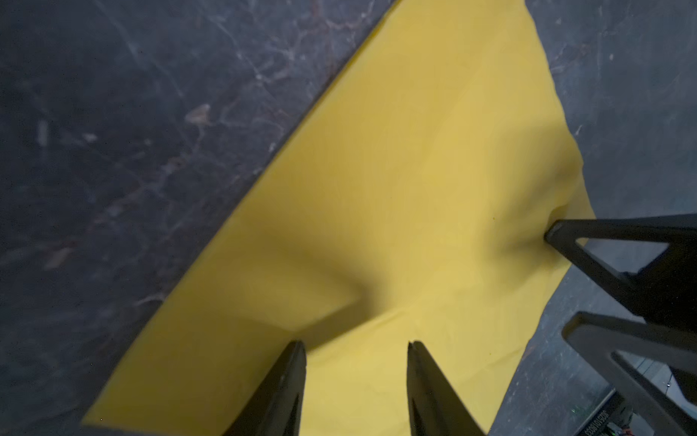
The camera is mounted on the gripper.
Input: How far away from the viewer does pixel <59, 413> sit, in centimetres? Tell me briefly.
Output: About 7.1cm.
Input: How far away from the viewer does pixel <520, 190> sit, in centimetres? Tell me briefly.
Output: About 13.2cm.
Input: How far away from the viewer does pixel <264, 418> sit, in centimetres? Tell me briefly.
Output: About 6.2cm.
Input: How far away from the viewer does pixel <113, 279> sit, in centimetres? Tell me briefly.
Output: About 7.0cm.
Input: How far away from the viewer does pixel <278, 148> sit, in centimetres? Tell me briefly.
Output: About 8.0cm.
Input: How far away from the viewer does pixel <491, 338> sit, in centimetres? Tell me briefly.
Output: About 15.2cm.
Input: How far off is pixel <465, 300> from whoever took this picture, in centimetres? Tell me briefly.
Output: Around 13.1cm.
